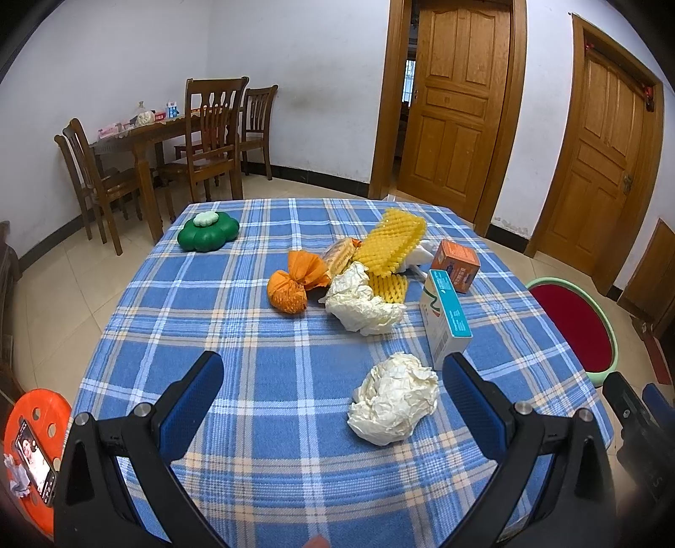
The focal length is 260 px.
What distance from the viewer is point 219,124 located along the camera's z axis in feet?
3.801

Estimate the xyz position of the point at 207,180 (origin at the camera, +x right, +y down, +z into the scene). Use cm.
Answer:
(-96.9, -75.1, 170.6)

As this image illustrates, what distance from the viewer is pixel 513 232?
1.567 m

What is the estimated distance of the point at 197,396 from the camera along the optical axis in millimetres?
78

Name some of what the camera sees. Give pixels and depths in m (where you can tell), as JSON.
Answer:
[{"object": "blue plaid tablecloth", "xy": [236, 321], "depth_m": 0.243}, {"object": "orange net bag", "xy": [295, 283]}, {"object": "phone", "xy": [30, 455]}, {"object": "white-teal box", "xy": [445, 318], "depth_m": 0.200}, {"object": "orange box", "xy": [458, 259], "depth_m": 0.274}]

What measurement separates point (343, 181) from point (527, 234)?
155.1cm

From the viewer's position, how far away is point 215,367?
9.7cm

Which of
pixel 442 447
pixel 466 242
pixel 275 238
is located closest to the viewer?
pixel 442 447

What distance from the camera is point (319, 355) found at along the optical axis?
0.219 m

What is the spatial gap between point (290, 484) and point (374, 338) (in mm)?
150

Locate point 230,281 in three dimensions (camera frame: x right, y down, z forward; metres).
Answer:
(-0.122, 0.003, 0.287)

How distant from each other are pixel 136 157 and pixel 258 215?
115.5 centimetres

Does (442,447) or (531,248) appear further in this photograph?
(531,248)

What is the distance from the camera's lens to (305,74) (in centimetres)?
163.1

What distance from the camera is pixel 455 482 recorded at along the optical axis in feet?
0.421

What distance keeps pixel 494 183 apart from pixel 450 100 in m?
0.768

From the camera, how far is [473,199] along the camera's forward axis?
1.794m

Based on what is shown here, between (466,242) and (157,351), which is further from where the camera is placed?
(466,242)
